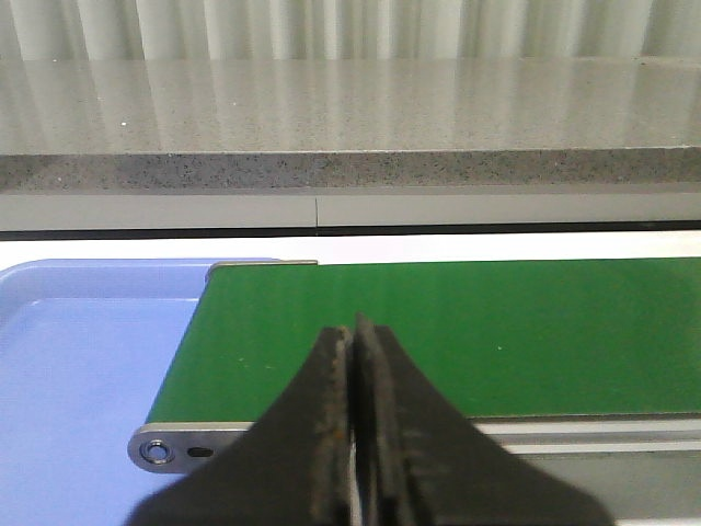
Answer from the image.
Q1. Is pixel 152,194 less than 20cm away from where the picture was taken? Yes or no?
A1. No

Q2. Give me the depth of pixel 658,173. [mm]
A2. Approx. 553mm

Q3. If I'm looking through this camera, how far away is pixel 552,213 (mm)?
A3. Approx. 585mm

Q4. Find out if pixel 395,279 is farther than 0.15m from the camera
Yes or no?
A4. Yes

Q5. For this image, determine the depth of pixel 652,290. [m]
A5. Approx. 0.350m

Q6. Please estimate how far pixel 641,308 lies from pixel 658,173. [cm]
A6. Approx. 28.2cm

